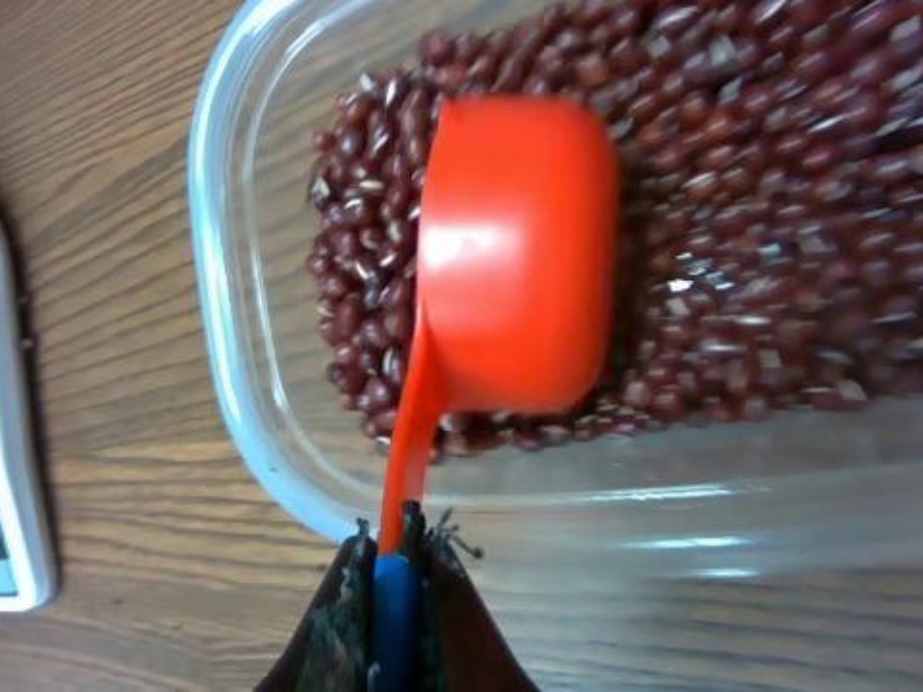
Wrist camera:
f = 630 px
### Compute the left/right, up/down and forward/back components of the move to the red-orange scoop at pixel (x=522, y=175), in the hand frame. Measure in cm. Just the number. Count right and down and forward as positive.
1.7, -5.4, 3.0

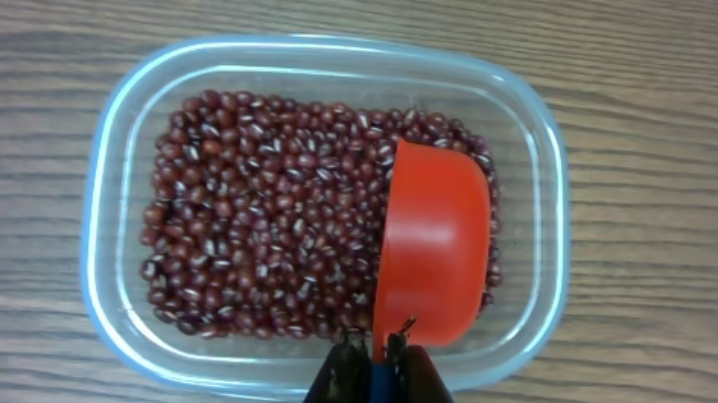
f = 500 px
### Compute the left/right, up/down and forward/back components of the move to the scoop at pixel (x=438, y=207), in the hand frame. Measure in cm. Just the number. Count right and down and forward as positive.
1.2, -1.2, 4.5

